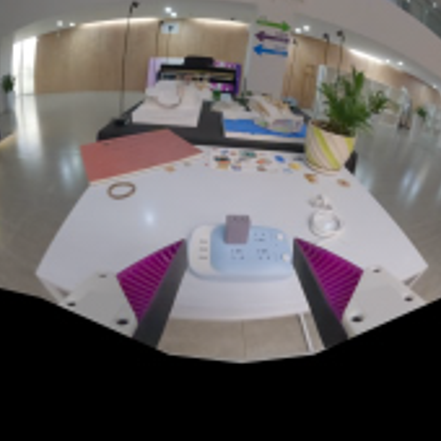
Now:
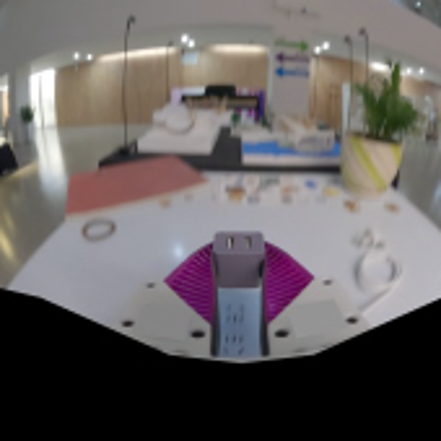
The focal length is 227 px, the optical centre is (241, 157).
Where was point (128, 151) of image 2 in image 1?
[123, 123]
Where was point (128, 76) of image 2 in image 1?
[108, 44]
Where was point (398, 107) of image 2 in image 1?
[354, 108]
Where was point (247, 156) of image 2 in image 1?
[228, 132]
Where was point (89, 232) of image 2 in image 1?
[114, 192]
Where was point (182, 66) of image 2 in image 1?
[163, 35]
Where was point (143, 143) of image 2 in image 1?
[137, 116]
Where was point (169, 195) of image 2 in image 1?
[172, 163]
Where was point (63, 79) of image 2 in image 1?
[44, 45]
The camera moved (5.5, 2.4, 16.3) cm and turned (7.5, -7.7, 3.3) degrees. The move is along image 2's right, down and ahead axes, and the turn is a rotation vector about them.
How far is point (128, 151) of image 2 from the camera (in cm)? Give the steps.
In image 1: (123, 123)
Lens distortion: too large to triangulate
Depth ≈ 91.5 cm
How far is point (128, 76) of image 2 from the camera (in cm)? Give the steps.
In image 1: (108, 44)
Lens distortion: too large to triangulate
Depth ≈ 540.2 cm
